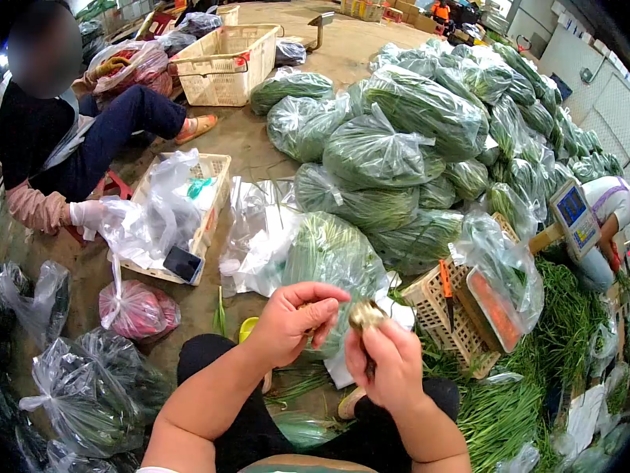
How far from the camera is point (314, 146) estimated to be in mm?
785

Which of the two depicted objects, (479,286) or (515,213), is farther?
(515,213)

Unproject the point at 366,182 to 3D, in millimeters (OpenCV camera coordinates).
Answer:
(150, -158, 687)

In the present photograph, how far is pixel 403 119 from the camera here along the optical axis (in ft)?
2.119

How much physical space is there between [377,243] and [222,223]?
1.784 ft

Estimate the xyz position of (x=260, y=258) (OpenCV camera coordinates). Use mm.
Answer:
(-163, 65, 709)

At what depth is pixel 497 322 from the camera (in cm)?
49.7

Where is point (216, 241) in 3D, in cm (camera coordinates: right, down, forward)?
(-34.2, 1.7, 79.3)

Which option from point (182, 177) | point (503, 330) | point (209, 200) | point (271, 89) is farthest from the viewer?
point (271, 89)

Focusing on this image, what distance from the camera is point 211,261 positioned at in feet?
2.497

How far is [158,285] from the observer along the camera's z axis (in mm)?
664

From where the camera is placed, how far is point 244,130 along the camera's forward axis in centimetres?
107.1

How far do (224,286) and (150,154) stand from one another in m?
0.839

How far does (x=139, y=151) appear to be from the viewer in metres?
0.939

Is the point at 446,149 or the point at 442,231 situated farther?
the point at 442,231

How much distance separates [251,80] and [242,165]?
0.561 metres

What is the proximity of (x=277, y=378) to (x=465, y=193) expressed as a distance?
3.184 feet

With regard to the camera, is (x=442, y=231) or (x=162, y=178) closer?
(x=162, y=178)

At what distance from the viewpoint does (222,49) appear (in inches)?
46.67

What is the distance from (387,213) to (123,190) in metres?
1.075

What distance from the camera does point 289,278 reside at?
2.236 ft

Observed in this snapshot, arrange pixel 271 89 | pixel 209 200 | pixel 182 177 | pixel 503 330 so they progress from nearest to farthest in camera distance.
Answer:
pixel 503 330, pixel 182 177, pixel 209 200, pixel 271 89

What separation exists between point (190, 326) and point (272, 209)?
1.639 feet
